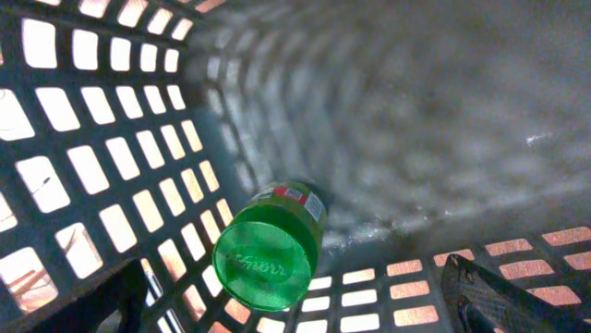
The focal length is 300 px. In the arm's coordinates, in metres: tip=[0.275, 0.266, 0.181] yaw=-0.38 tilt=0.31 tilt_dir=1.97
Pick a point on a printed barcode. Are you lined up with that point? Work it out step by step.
Printed barcode: pixel (312, 206)
Going straight down, the gripper lands at: (337, 164)
Offset right in the picture ≈ -0.015 m
Offset up in the picture ≈ -0.025 m
Picture right, in the arm's axes = (cos(yaw), sin(yaw)) = (cos(-0.38), sin(-0.38)) = (0.929, -0.371)
Picture up, in the arm's axes = (-sin(yaw), cos(yaw)) = (0.371, 0.929)
Move = offset right · picture right + offset up · picture up = -0.015 · (0.929, -0.371) + (-0.025) · (0.371, 0.929) = (-0.023, -0.018) m
New position = tip + move = (0.275, 0.266) + (-0.023, -0.018) = (0.252, 0.248) m
Length of the move = √((-0.023)² + (-0.018)²) = 0.029 m
Lined up (within 0.02 m)? 0.029 ≥ 0.02, so no
